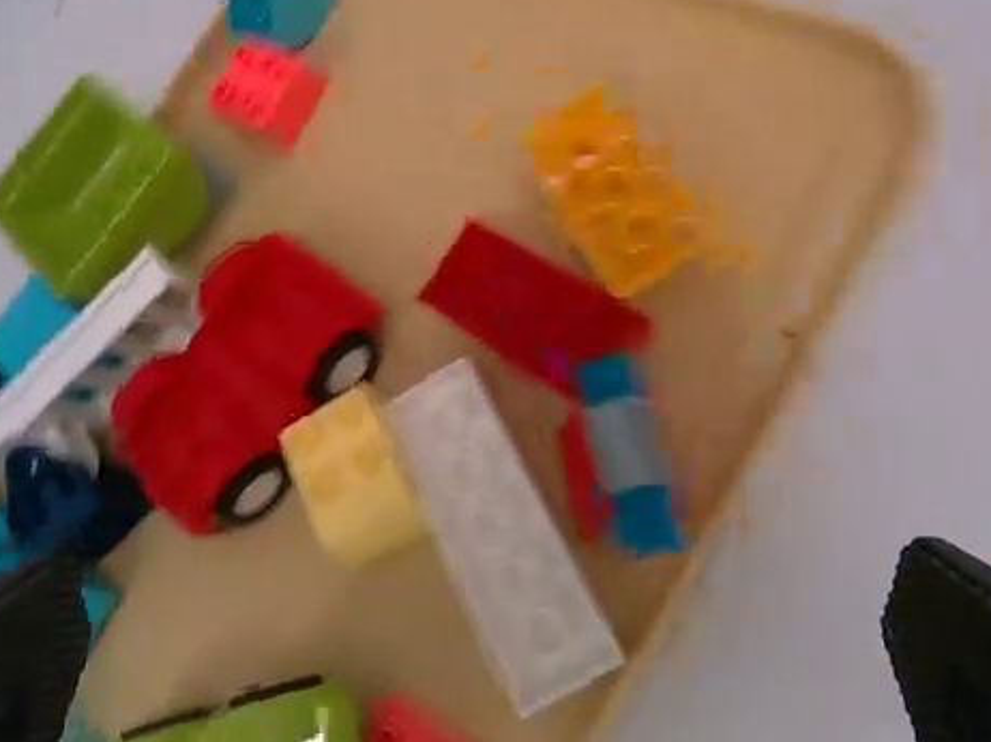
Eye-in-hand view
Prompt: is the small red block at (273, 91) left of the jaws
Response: Yes

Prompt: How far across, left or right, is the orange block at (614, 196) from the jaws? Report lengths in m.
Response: Right by 0.038 metres

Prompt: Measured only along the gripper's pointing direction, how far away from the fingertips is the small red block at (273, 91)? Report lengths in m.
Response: 0.246 metres

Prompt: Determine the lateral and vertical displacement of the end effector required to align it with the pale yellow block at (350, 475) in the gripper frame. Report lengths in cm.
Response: Left by 4.0 centimetres and down by 8.8 centimetres

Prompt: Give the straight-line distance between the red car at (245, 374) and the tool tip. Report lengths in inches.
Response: 7.7 inches

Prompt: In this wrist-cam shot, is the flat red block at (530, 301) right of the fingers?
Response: Yes

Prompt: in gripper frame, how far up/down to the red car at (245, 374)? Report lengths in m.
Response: Down by 0.074 metres

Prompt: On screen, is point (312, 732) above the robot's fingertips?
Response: No

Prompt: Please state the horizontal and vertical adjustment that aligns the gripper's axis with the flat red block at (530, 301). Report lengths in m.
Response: Right by 0.013 metres and down by 0.040 metres

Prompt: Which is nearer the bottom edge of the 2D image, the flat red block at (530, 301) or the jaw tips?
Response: The jaw tips

